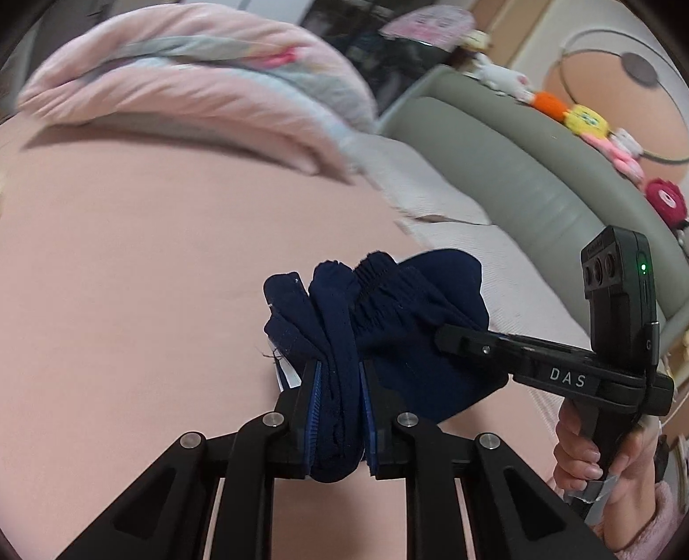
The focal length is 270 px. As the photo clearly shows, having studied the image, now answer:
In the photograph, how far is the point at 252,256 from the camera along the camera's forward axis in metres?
0.315

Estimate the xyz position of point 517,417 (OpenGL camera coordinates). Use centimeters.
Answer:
(28.0, -21.4, -32.7)

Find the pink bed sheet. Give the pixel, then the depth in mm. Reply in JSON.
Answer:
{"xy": [121, 281], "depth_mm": 202}

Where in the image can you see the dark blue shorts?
[378,320]

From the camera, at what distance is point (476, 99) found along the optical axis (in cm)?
85.8

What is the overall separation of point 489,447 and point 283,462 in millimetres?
56

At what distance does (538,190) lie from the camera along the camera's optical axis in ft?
2.363

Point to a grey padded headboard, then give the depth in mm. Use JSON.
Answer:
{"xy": [519, 179], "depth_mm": 768}

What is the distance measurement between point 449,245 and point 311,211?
33.4 cm

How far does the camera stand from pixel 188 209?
1.045 ft

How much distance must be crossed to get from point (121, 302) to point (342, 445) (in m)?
0.234

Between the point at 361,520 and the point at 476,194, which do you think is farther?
the point at 476,194

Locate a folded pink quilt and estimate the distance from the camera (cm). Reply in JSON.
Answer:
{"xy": [188, 95], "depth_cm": 34.1}

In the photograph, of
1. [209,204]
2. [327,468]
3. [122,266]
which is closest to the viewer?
[327,468]

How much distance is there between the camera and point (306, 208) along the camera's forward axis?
1.493 feet

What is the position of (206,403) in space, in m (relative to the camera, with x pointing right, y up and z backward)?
(-0.108, -0.096, -0.176)

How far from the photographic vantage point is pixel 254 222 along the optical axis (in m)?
0.364

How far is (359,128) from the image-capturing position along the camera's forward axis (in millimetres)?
601

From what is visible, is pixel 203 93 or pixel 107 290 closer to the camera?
pixel 107 290

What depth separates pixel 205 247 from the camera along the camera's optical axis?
0.947 ft

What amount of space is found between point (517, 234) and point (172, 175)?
96.7cm
